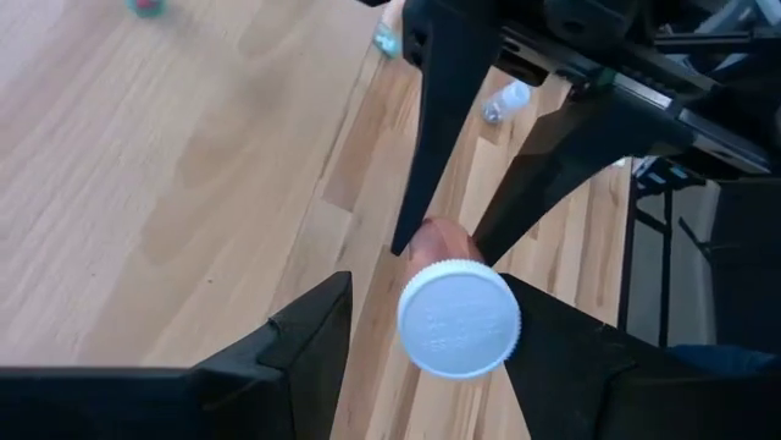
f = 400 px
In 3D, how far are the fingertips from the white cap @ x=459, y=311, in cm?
approximately 3.0 cm

